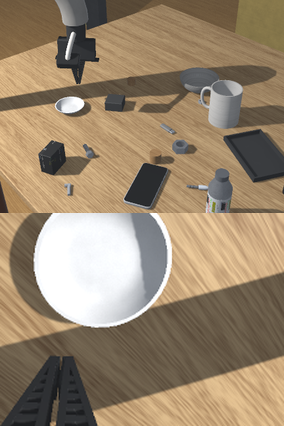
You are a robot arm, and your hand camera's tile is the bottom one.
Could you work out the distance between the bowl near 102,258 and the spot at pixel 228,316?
~11.9 centimeters.
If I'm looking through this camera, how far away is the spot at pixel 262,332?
~25.6 centimeters.
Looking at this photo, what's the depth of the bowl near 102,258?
~18.6 centimeters.
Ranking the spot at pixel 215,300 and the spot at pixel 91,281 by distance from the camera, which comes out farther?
The spot at pixel 215,300.
